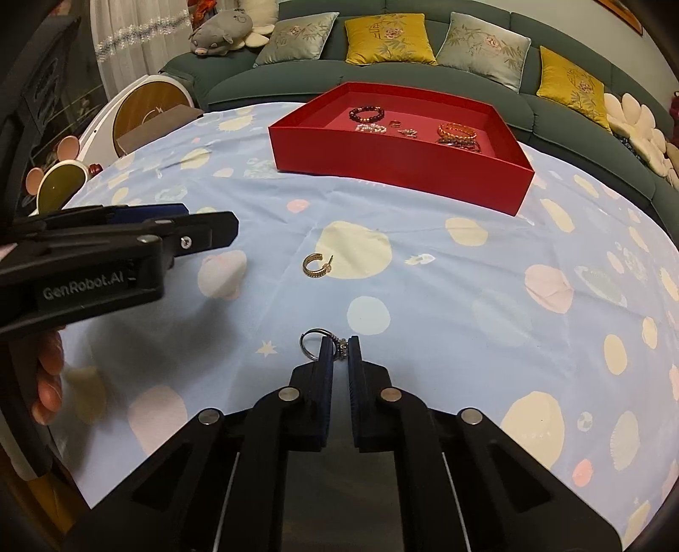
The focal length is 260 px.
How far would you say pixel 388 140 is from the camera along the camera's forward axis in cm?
18.5

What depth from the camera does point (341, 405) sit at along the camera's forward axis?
0.114m

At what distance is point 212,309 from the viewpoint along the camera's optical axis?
0.151 m

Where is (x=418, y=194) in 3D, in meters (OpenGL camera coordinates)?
(0.067, 0.069, -0.208)

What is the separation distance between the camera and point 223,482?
0.170 ft

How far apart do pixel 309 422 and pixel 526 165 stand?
242 millimetres

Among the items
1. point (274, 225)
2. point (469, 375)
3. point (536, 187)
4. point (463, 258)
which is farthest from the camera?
point (536, 187)

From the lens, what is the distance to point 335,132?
0.638ft

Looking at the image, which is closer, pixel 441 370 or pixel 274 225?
pixel 441 370

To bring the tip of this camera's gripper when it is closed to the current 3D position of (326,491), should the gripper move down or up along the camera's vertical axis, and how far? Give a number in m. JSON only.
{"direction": "down", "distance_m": 0.060}

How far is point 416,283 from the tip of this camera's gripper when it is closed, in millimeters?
61

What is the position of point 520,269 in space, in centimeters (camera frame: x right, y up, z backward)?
(13.0, 0.4, -15.6)

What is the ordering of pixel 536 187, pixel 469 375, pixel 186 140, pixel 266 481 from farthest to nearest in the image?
pixel 186 140, pixel 536 187, pixel 469 375, pixel 266 481

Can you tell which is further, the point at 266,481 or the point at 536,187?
the point at 536,187

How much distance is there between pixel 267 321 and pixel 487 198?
0.645ft

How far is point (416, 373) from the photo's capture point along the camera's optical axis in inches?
4.77

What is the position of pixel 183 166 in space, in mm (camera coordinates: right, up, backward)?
(-214, 149, -289)

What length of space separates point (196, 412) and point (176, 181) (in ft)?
0.897

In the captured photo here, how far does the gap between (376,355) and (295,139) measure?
0.192 m

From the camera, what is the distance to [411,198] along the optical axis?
0.676 ft

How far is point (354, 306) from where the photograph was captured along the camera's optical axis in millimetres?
148

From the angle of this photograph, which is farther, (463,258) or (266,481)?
(463,258)

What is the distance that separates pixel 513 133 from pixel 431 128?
2.027ft

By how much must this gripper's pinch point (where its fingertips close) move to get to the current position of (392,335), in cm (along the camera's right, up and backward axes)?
(2.7, 0.5, -0.6)

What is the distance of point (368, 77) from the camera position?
0.742 m

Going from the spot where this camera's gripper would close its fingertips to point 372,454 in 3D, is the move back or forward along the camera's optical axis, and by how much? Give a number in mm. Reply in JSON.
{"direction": "back", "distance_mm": 31}

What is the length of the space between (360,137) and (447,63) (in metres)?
1.168
